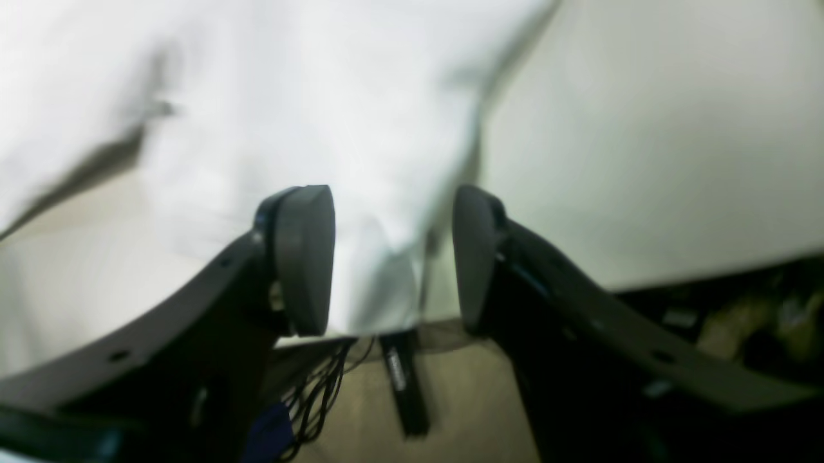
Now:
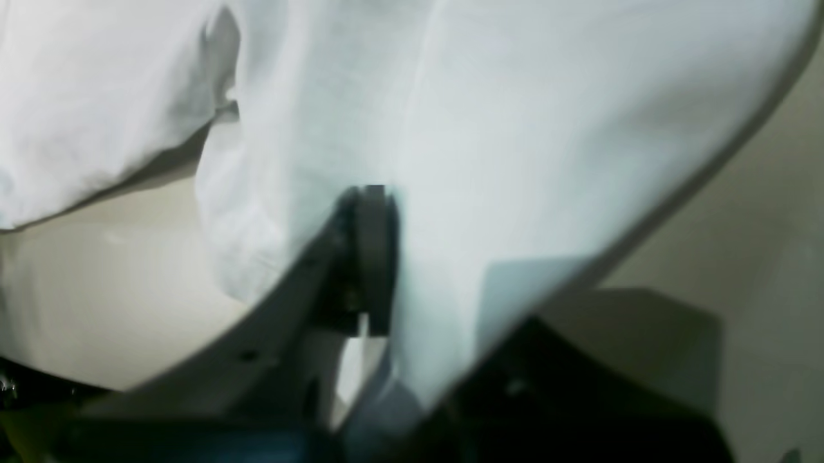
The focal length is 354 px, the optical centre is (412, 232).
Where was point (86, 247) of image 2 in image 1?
[40, 243]
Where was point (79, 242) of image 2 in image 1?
[32, 240]
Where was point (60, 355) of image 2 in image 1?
[18, 353]
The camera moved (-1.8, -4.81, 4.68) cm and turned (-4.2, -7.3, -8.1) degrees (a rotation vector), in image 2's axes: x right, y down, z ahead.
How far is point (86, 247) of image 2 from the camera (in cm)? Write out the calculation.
In image 1: (40, 243)
Lens distortion: small
Without the rotation = (40, 243) rotated by (4.2, 7.3, 8.1) degrees = (126, 173)
Disparity in y = 173 − 247 = -74 px
Pixels from centre = 173 − 232 = -59 px
Depth = (focal length × move down − pixels from centre × move ahead) ÷ disparity = (354 × (-4.81) − (-59) × 4.68) ÷ (-74) = (-1702.74 − (-276.12)) ÷ (-74) = -1426.62 ÷ (-74) = 19.3 cm
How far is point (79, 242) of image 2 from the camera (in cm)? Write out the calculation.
In image 1: (32, 240)
Lens distortion: small
Without the rotation = (32, 240) rotated by (4.2, 7.3, 8.1) degrees = (120, 170)
Disparity in y = 170 − 242 = -72 px
Pixels from centre = 170 − 232 = -62 px
Depth = (focal length × move down − pixels from centre × move ahead) ÷ disparity = (354 × (-4.81) − (-62) × 4.68) ÷ (-72) = (-1702.74 − (-290.16)) ÷ (-72) = -1412.58 ÷ (-72) = 19.6 cm
